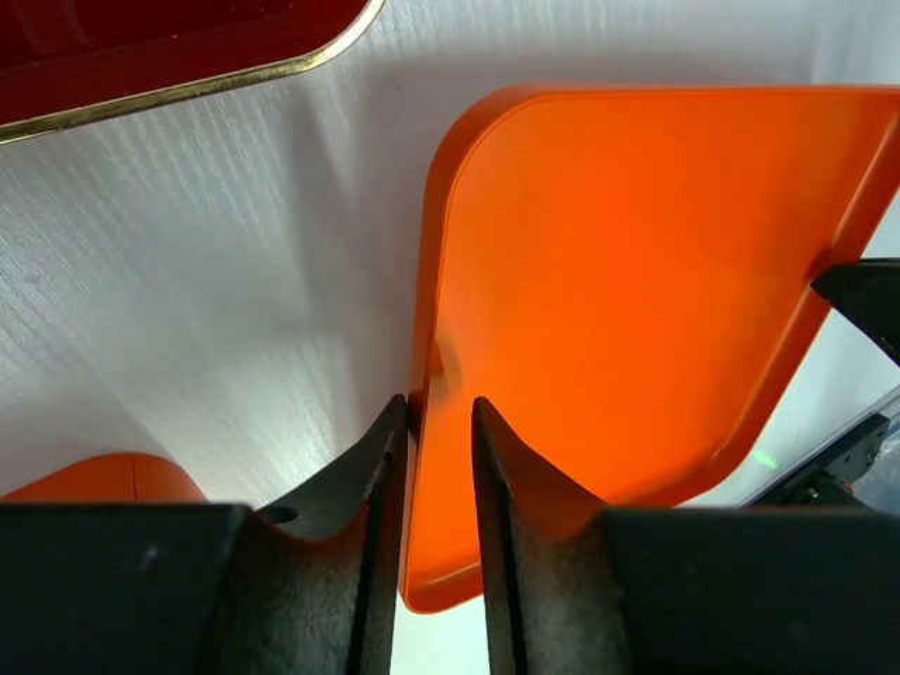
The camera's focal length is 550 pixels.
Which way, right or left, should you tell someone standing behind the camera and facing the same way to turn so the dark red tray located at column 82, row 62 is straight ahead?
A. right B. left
B.
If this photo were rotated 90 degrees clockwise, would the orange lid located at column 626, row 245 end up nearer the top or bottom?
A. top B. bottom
B.
